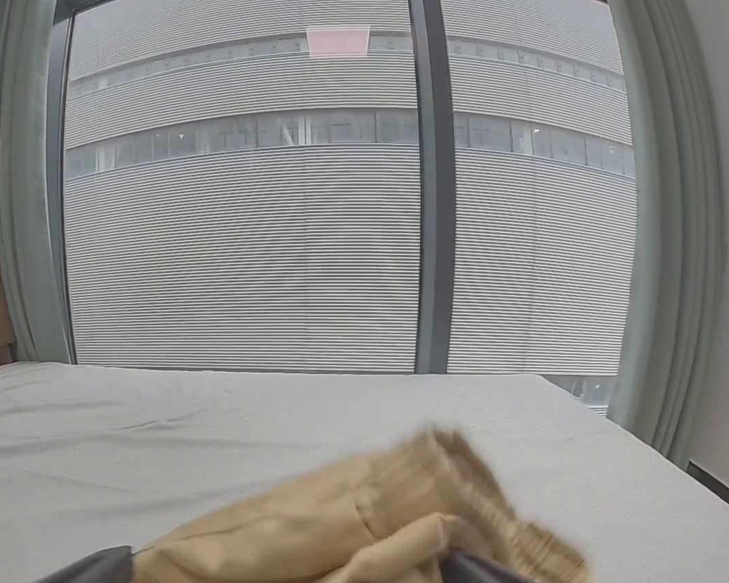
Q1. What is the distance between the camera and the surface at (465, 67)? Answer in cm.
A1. 114.1 cm

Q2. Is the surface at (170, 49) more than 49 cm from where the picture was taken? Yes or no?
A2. Yes

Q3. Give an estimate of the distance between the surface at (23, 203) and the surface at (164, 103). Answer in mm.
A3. 633 mm

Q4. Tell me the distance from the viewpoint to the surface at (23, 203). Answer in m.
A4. 0.921 m

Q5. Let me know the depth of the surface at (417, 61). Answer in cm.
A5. 118.4 cm

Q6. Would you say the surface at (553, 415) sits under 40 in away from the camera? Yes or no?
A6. Yes

